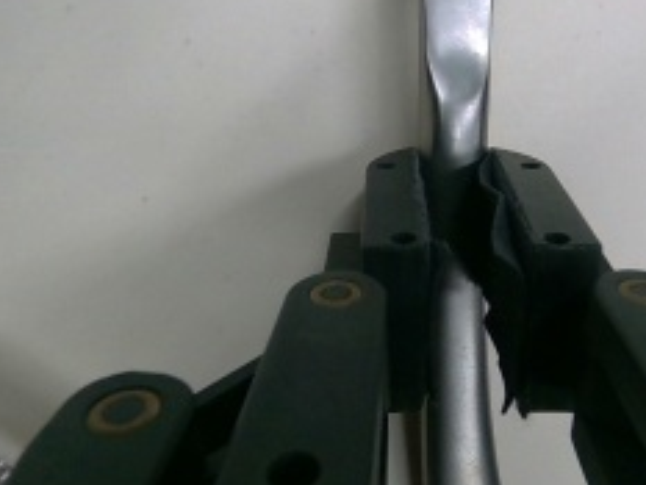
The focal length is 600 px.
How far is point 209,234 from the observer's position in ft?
0.333

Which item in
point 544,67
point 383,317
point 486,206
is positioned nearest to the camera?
point 383,317

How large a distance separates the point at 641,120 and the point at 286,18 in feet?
0.255

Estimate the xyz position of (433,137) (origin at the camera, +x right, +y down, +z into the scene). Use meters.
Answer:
(0.018, -0.017, 0.096)

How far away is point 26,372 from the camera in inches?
3.84

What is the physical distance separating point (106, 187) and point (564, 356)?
0.233 ft

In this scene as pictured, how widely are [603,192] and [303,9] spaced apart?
7.2 cm

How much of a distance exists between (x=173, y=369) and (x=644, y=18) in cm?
11.4

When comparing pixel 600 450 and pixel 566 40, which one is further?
pixel 566 40

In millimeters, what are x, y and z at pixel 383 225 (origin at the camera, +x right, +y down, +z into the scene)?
(8, -2, 80)

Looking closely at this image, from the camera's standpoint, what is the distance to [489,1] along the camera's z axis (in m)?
0.091

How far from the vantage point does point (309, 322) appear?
6.7 centimetres

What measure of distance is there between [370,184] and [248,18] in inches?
1.31

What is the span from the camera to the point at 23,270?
0.096 metres

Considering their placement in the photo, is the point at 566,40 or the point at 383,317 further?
the point at 566,40

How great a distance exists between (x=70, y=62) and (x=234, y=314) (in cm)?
4.6

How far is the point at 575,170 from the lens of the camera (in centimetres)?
11.8

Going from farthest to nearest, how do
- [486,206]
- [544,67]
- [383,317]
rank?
[544,67] > [486,206] > [383,317]

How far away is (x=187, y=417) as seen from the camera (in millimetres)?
60

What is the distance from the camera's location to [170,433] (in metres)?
0.058

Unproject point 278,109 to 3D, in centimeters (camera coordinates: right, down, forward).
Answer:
(-0.7, -2.2, 10.1)

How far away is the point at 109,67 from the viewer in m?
0.094

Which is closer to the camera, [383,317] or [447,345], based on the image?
[383,317]
